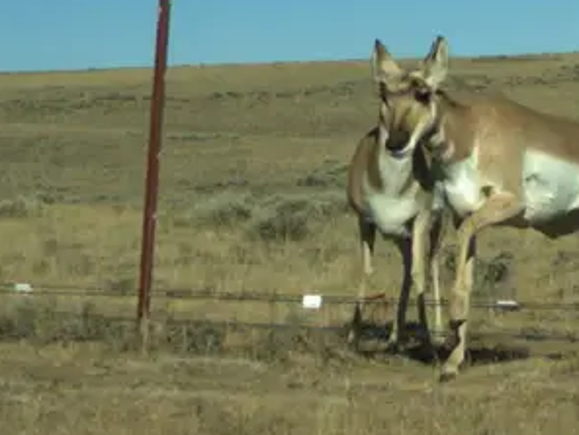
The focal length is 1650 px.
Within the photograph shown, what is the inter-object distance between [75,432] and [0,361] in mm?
3089

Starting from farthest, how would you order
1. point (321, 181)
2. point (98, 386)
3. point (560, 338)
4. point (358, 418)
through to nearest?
point (321, 181)
point (560, 338)
point (98, 386)
point (358, 418)

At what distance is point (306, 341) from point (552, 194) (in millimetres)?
2003

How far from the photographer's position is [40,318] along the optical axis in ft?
40.6

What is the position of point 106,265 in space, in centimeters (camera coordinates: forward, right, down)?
(1856, -206, 54)

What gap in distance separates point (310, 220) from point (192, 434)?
17.0 m

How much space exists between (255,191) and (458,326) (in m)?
29.4

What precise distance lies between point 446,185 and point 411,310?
3890 millimetres

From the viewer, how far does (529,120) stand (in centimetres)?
1096

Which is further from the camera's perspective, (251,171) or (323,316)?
(251,171)

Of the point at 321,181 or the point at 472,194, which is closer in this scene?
the point at 472,194

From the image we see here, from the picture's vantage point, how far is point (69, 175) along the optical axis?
47664mm

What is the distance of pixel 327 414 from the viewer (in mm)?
8645

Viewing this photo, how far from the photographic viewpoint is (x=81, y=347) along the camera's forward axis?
11471mm

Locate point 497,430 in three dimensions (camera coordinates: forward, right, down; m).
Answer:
(8.26, 1.03, 1.05)

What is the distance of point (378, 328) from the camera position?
1301 cm

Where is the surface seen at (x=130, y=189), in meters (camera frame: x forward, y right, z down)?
(41.35, -4.00, -0.71)

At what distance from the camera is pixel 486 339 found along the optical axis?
12.2 meters

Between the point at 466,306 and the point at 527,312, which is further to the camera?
the point at 527,312

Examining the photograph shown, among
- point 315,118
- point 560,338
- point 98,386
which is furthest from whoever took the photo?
point 315,118

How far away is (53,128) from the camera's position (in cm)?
6990

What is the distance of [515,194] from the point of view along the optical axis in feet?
34.8

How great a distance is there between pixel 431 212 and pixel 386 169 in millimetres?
467
